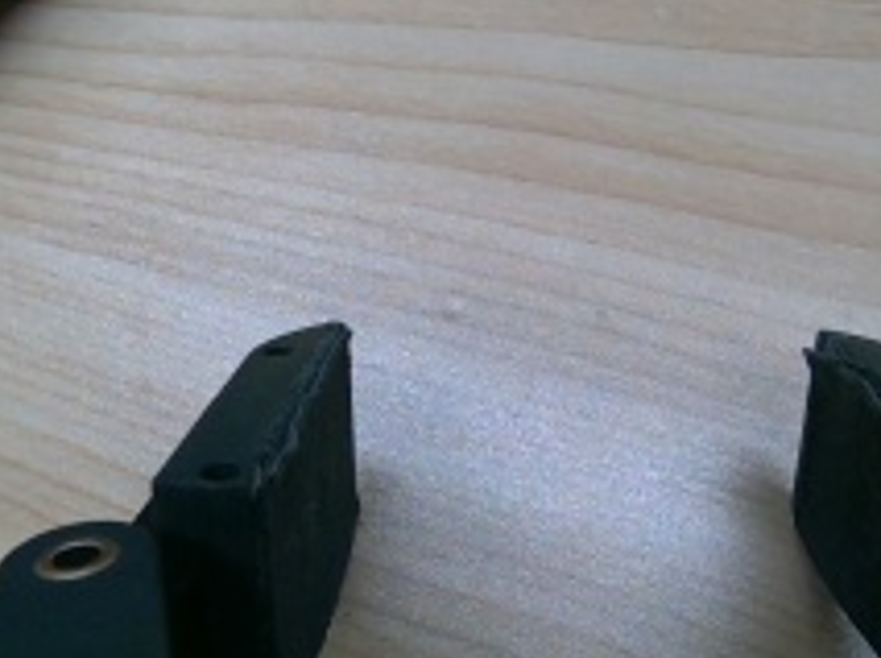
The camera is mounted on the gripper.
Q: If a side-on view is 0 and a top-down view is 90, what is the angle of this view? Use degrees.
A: ~57°
